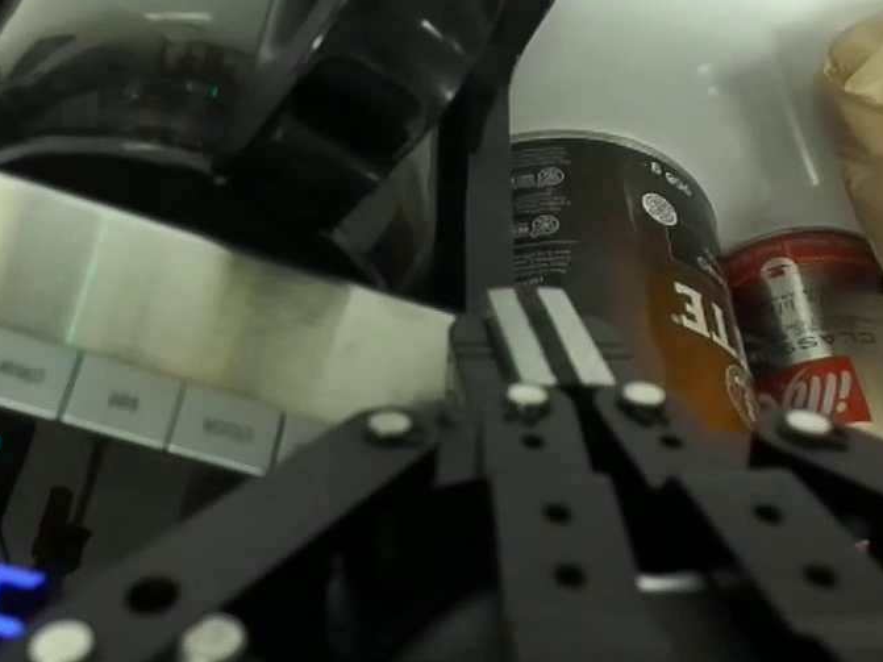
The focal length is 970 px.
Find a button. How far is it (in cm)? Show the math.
Pixel: (15, 367)
Opposite edges: (4, 407), (25, 335)
Span in the image = sqrt((25 - 4)^2 + (407 - 335)^2) = 75 px
Physical span: about 1.2 cm
Depth = focal length * physical span / span in the image = 970 * 1.2 / 75 = 15.5 cm
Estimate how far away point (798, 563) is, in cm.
9.1
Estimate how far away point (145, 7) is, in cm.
26.7
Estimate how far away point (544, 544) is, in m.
0.094
